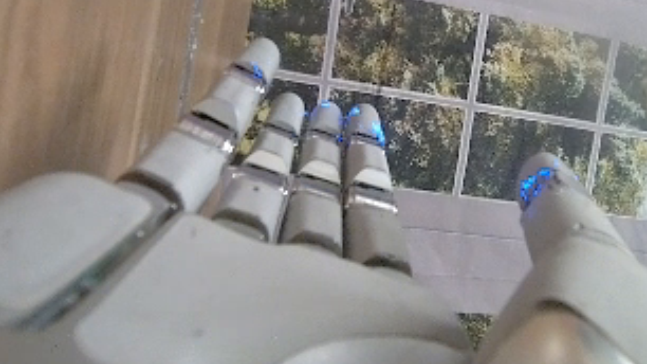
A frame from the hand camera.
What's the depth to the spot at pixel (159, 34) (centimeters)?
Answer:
26.2 centimeters, roughly.
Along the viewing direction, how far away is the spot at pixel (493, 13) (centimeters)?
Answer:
Approximately 58.8 centimeters.
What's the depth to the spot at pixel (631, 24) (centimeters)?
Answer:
Somewhere near 59.4 centimeters.
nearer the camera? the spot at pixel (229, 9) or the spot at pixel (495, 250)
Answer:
Looks like the spot at pixel (229, 9).
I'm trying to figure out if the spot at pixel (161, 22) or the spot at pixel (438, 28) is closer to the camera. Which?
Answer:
It's the spot at pixel (161, 22).
